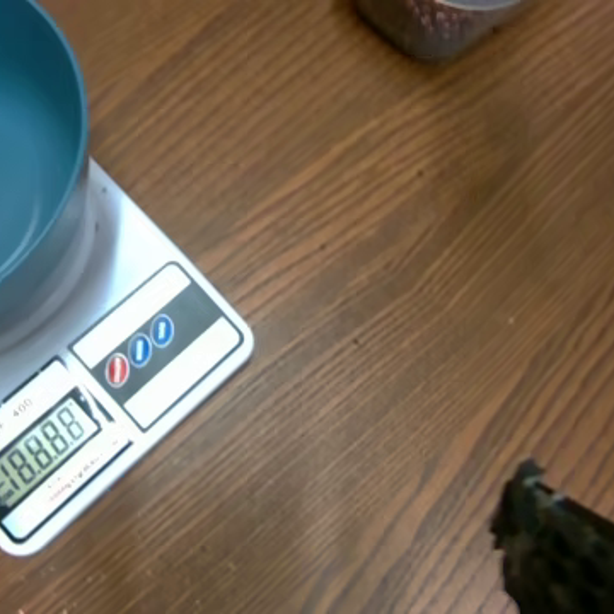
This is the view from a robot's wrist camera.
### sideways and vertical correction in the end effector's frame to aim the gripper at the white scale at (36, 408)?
left by 9.9 cm, then down by 8.3 cm

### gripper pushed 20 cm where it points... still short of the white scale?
no

